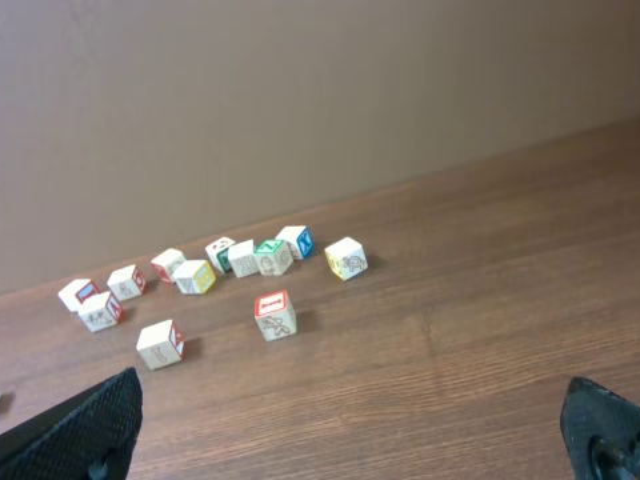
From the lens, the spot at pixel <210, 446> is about 32 centimeters away.
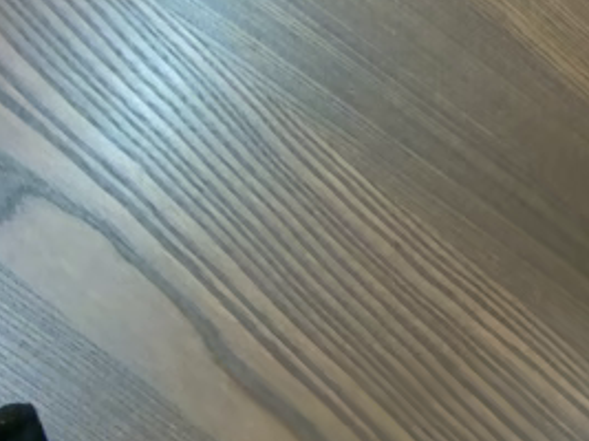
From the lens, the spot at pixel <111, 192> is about 38 centimeters away.
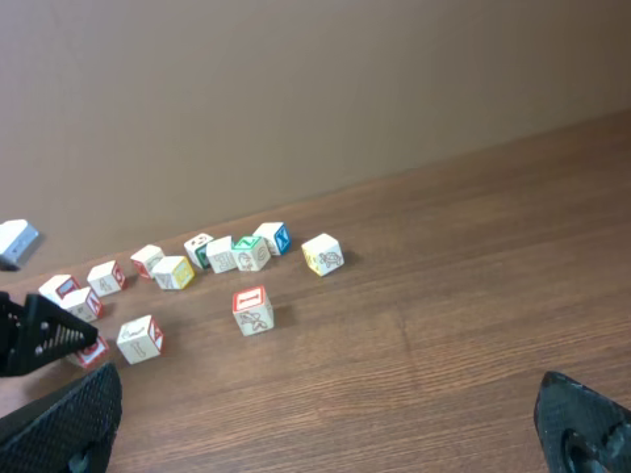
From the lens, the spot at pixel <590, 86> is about 58 centimeters away.
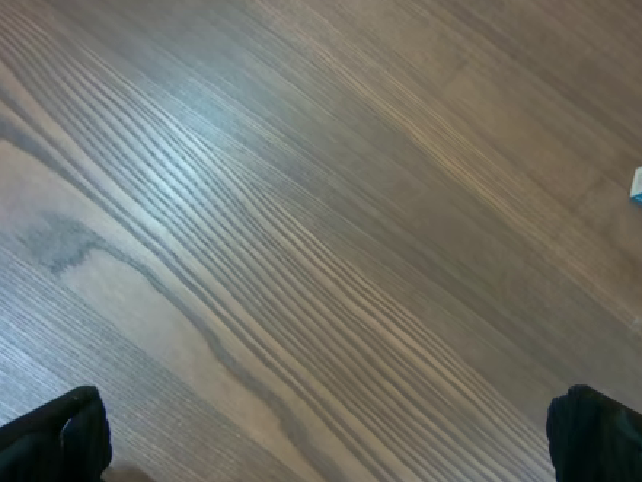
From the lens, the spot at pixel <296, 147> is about 40 centimeters away.
